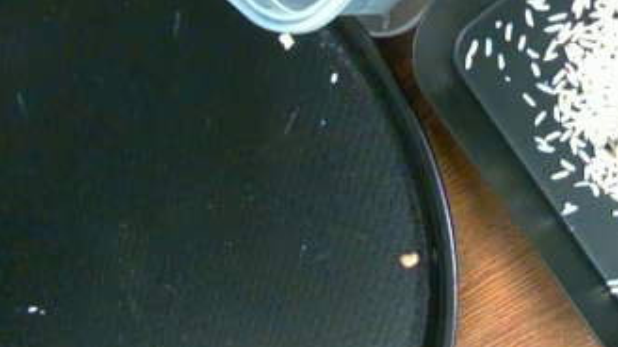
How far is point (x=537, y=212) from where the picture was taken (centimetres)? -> ~25.1 cm
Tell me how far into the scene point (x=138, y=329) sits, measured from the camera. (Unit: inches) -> ~13.9 in
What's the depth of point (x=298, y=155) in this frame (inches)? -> ~11.5 in
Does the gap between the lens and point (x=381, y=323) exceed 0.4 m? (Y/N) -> N
